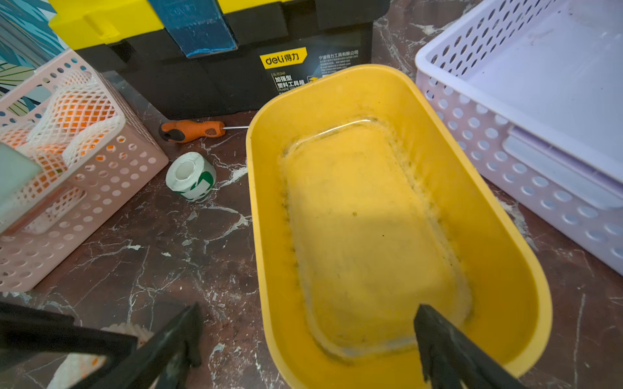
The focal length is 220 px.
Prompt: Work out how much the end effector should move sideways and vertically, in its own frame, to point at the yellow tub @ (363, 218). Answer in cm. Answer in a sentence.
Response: The sideways and vertical offset from the gripper's axis to the yellow tub @ (363, 218) is 5.6 centimetres to the right and 3.2 centimetres down.

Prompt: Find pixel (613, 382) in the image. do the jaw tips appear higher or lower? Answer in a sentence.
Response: In the image, the jaw tips appear higher than pixel (613, 382).

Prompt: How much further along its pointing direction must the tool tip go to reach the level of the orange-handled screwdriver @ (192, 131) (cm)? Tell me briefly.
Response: 25.5 centimetres forward.

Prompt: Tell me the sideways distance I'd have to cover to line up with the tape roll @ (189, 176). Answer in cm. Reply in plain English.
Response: 14.5 centimetres to the left to line up with the tape roll @ (189, 176).

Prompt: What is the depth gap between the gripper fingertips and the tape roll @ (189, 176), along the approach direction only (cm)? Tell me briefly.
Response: About 18.5 centimetres along the axis.

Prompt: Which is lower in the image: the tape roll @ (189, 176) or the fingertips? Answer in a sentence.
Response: In the image, the fingertips appear lower than the tape roll @ (189, 176).

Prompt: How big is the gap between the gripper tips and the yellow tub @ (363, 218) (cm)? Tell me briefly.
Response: 13.8 centimetres, roughly.

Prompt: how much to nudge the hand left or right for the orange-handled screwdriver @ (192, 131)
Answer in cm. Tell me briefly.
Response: Roughly 16.6 centimetres to the left for the orange-handled screwdriver @ (192, 131).

